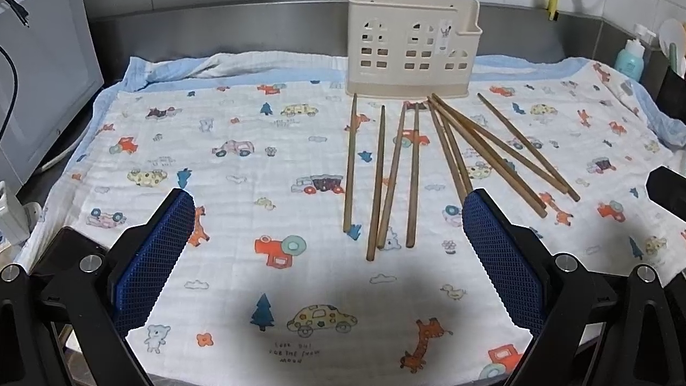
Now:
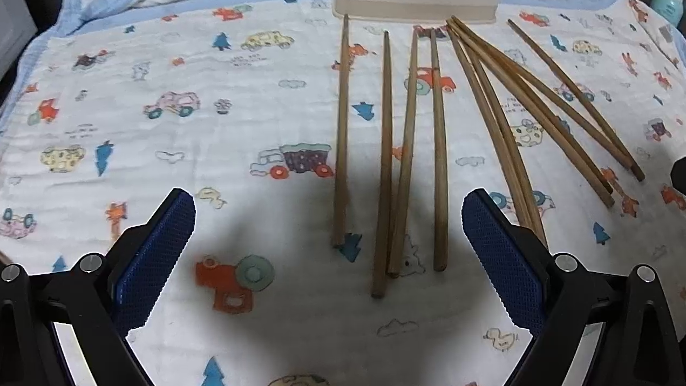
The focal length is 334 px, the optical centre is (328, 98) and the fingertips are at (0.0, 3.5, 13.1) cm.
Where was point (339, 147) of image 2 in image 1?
[348, 177]
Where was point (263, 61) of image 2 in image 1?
[297, 123]
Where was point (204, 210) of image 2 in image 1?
[261, 211]
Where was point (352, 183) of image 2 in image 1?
[356, 198]
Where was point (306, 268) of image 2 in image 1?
[326, 243]
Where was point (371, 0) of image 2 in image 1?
[373, 83]
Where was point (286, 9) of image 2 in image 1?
[312, 89]
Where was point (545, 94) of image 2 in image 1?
[498, 145]
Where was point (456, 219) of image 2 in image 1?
[423, 219]
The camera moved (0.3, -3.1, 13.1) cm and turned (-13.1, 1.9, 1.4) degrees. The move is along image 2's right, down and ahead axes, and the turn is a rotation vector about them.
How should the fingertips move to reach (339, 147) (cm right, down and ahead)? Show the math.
Match in image 1: (348, 177)
Lens distortion: small
With the camera's turn undone = (348, 177) rotated by (13.1, -1.9, -1.4) degrees = (337, 99)
Disparity in y = 99 - 147 = -48 px
Pixels from centre = 99 - 98 = 1 px
Depth = (focal length * move down - pixels from centre * move ahead) / disparity = (334 * (-3.1) - 1 * 13.1) / (-48) = (-1035.4 - 13.1) / (-48) = -1048.5 / (-48) = 21.8 cm
Right of the camera = (x - centre x) * depth / focal length = (339 - 328) * 21.8 / 334 = 0.7 cm
Down from the camera = (y - centre y) * depth / focal length = (147 - 98) * 21.8 / 334 = 3.2 cm
Offset = (right, down, depth) - fingertips = (0.7, 3.2, 21.8) - (0.0, 3.5, 13.1) = (0.7, -0.3, 8.7) cm
Between the fingers? no
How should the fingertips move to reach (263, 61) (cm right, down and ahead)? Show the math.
Match in image 1: (297, 123)
Lens distortion: small
With the camera's turn undone = (297, 123) rotated by (13.1, -1.9, -1.4) degrees = (285, 47)
Disparity in x = 285 - 263 = 22 px
Pixels from centre = 285 - 328 = -43 px
Depth = (focal length * move right - pixels from centre * move ahead) / disparity = (334 * 0.3 - (-43) * 13.1) / 22 = (100.2 - (-563.3)) / 22 = 663.5 / 22 = 30.2 cm
Right of the camera = (x - centre x) * depth / focal length = (263 - 328) * 30.2 / 334 = -5.9 cm
Down from the camera = (y - centre y) * depth / focal length = (61 - 98) * 30.2 / 334 = -3.3 cm
Offset = (right, down, depth) - fingertips = (-5.9, -3.3, 30.2) - (0.0, 3.5, 13.1) = (-5.9, -6.8, 17.1) cm
Between the fingers? no
